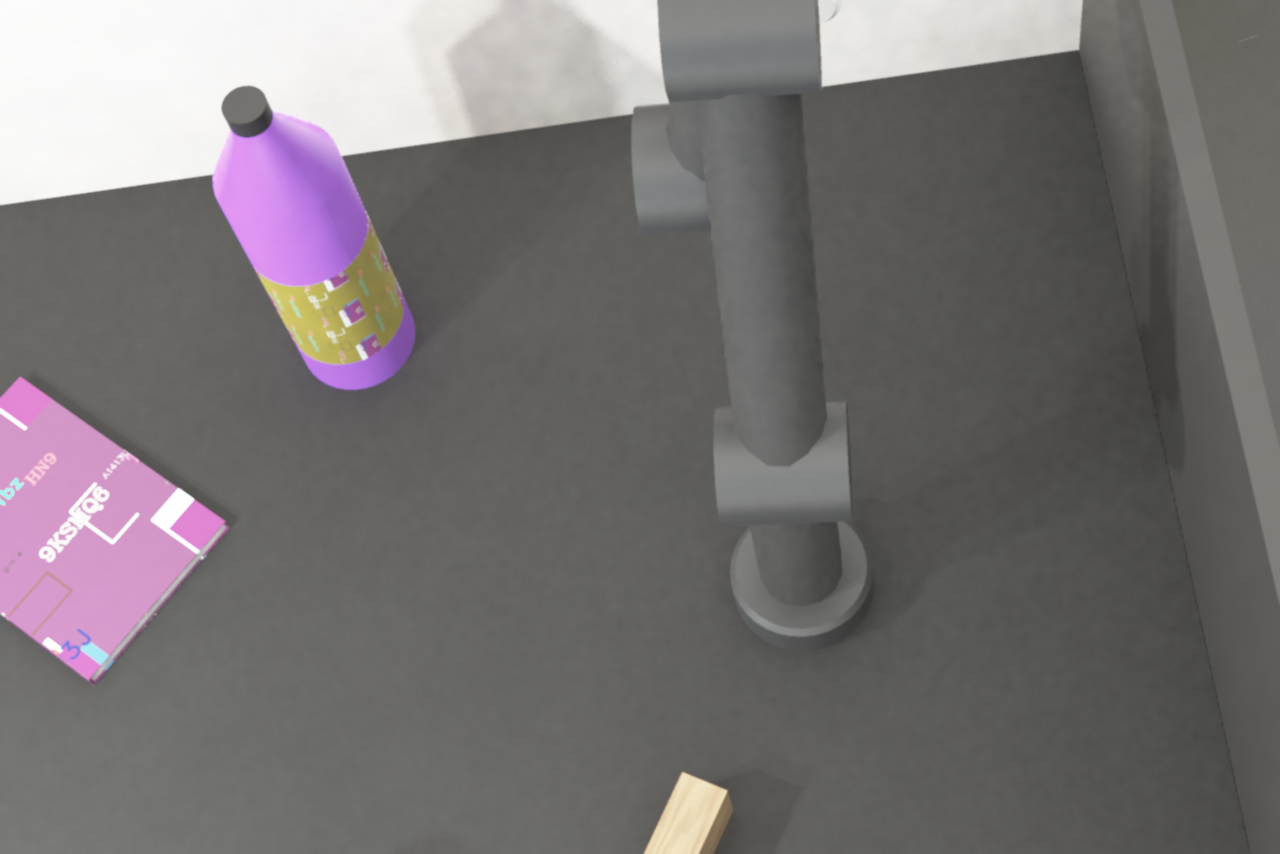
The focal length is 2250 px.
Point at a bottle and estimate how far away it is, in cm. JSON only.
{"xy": [311, 243], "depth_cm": 152.1}
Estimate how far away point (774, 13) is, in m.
1.159
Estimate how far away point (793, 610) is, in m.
1.537
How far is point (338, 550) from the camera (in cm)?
164.1
